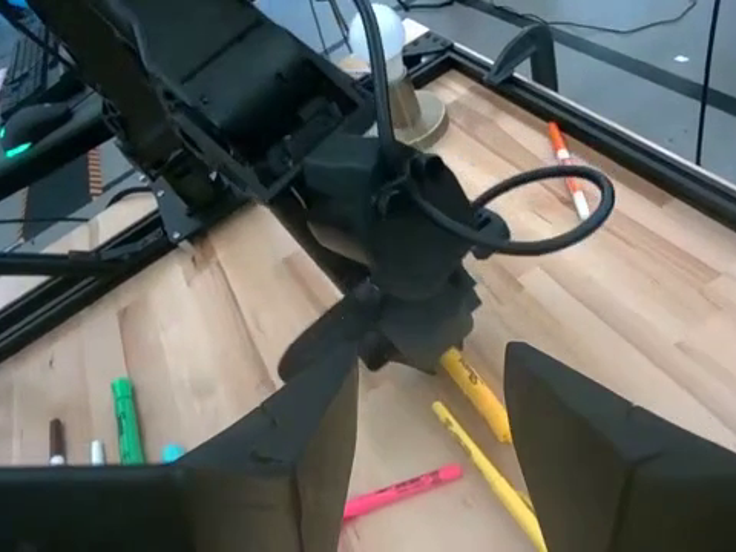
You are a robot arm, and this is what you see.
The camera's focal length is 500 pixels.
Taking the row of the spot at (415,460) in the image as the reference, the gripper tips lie above it.
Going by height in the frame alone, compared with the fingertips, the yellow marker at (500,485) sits lower.
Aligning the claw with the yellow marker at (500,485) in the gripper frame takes 7 cm to the right and 19 cm down.
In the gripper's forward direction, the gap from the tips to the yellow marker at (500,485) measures 17 cm.
